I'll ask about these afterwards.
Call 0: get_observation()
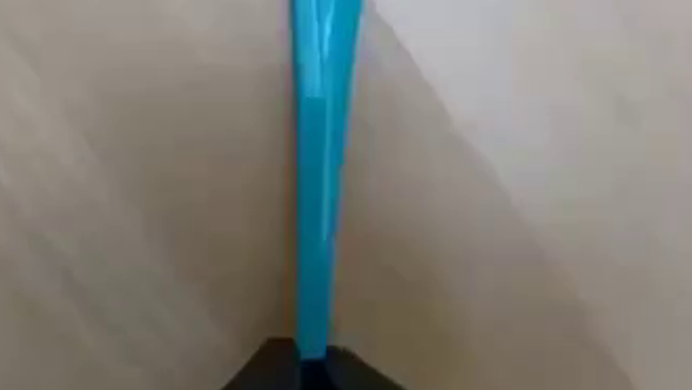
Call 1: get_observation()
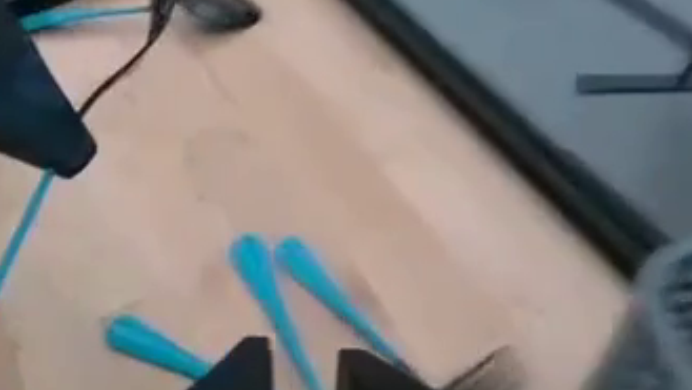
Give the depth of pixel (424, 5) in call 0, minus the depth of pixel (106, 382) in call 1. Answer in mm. -228 millimeters
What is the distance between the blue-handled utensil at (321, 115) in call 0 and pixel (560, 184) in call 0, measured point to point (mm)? Approximately 39 millimeters
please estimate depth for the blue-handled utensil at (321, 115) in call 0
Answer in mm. Approximately 100 millimeters
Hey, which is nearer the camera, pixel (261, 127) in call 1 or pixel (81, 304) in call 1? Pixel (81, 304) in call 1
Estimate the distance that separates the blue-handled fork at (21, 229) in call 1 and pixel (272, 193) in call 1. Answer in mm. Approximately 157 millimeters
